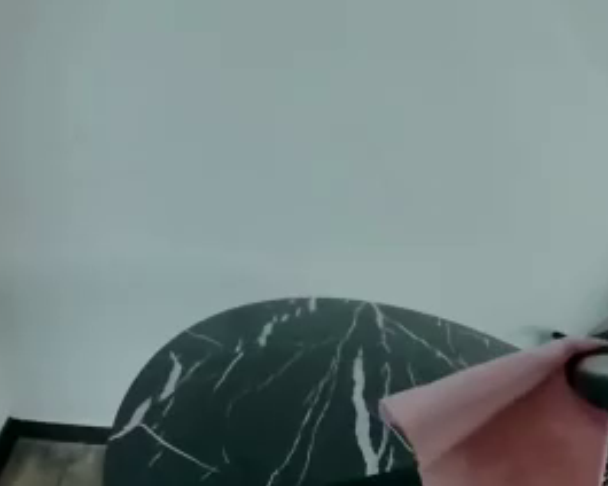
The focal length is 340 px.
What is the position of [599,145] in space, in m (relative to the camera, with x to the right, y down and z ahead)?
(1.053, -0.414, 1.042)

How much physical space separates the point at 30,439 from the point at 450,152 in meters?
1.62

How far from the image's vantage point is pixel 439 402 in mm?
139

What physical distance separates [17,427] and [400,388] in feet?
4.12

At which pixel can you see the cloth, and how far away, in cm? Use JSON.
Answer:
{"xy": [503, 441], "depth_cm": 13.9}

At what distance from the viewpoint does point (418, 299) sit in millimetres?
1038

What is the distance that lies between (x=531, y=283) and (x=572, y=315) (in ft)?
1.17

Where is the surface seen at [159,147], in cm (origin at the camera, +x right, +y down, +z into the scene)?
(-34.1, -23.5, 81.8)

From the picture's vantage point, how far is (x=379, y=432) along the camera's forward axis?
0.32 metres

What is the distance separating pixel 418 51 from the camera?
0.87 meters

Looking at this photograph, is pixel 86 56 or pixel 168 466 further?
pixel 86 56

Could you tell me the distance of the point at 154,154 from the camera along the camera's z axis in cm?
82.0

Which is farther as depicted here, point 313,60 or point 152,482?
point 313,60

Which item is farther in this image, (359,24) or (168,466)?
(359,24)

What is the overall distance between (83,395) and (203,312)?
48.3 centimetres

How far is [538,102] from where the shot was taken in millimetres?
960

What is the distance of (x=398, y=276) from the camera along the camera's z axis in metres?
1.01

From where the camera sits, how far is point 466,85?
2.992ft
